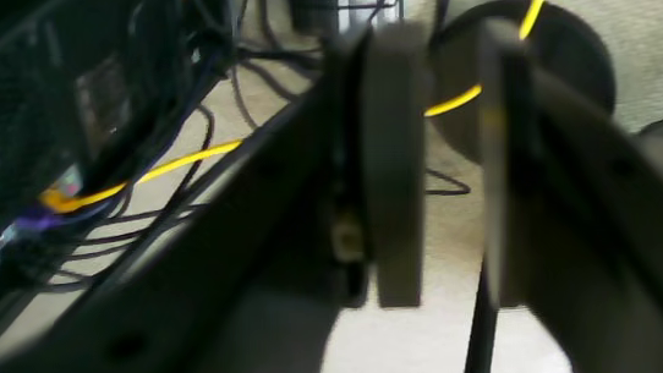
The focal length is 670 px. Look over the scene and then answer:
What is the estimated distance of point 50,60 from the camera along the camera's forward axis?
528 mm

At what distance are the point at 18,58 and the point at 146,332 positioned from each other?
483 mm

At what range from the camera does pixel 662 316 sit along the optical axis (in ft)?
0.20

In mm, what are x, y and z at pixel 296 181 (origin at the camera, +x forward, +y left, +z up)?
(83, 4, 1)

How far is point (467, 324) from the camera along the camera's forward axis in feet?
3.45

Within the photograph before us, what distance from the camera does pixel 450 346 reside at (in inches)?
43.74

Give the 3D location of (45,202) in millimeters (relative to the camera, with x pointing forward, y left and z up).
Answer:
(569, 216, -9)

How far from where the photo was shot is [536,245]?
0.09 meters

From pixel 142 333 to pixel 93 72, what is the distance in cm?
55.4

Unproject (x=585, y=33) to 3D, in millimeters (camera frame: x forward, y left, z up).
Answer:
(658, -266, 159)

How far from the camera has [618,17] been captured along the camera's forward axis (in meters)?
0.64

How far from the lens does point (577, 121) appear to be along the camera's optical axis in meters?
0.09

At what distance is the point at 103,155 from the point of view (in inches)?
24.56

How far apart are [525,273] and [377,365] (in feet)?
3.77

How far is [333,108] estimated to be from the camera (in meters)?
0.09
